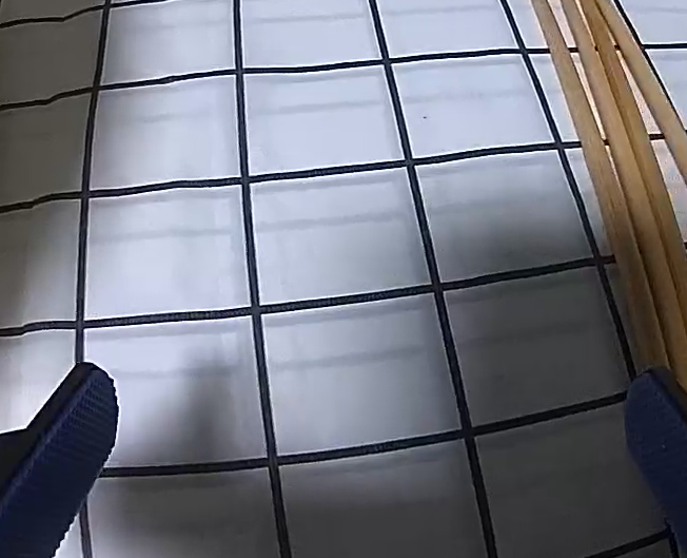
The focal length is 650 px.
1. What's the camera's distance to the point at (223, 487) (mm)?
Around 149mm.
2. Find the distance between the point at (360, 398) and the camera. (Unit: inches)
6.3in from the camera.
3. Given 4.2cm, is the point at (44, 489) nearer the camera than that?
No
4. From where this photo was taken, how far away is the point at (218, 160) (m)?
Approximately 0.184m.
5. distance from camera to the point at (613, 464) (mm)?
I'd estimate 152mm.
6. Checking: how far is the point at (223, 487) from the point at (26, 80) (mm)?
My estimate is 147mm.
